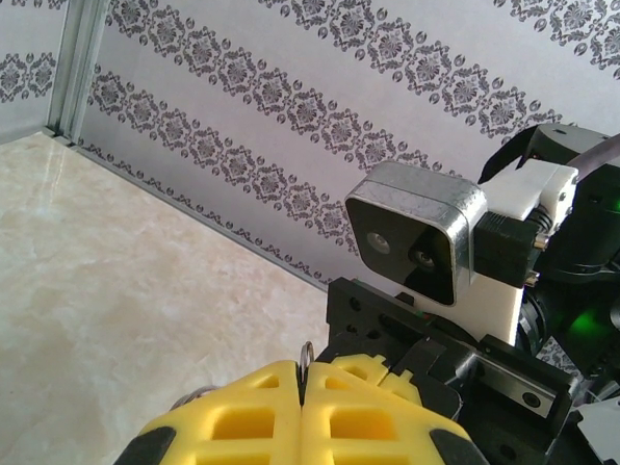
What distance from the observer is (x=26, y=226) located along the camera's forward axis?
45.2 centimetres

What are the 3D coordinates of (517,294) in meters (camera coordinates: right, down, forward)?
(0.069, 0.021, 0.137)

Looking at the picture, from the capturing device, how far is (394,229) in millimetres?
133

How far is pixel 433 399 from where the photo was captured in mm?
134

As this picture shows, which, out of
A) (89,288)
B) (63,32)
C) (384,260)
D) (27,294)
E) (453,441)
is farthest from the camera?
(63,32)

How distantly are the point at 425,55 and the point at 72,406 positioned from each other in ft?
1.85

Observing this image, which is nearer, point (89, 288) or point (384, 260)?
point (384, 260)

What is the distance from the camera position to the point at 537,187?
13.2 centimetres

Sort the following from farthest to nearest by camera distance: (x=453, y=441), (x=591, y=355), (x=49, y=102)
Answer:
1. (x=49, y=102)
2. (x=591, y=355)
3. (x=453, y=441)

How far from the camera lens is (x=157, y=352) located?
409mm

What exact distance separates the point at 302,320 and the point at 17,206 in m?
0.38

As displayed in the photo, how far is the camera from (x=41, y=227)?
0.46m

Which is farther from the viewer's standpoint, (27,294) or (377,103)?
(377,103)

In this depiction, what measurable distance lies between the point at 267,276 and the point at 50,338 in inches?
11.50

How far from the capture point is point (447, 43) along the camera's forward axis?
540 mm

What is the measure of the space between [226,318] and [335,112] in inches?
13.10

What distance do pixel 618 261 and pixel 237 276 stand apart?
0.44 metres

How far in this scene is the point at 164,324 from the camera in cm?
44.0

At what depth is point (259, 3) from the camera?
561 mm

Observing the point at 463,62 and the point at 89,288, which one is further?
the point at 463,62

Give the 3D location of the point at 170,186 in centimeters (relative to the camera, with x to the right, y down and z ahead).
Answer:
(-24.4, -8.0, 70.8)

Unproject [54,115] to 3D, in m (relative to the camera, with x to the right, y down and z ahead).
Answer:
(-0.419, -0.191, 0.656)

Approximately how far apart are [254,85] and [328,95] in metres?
0.11
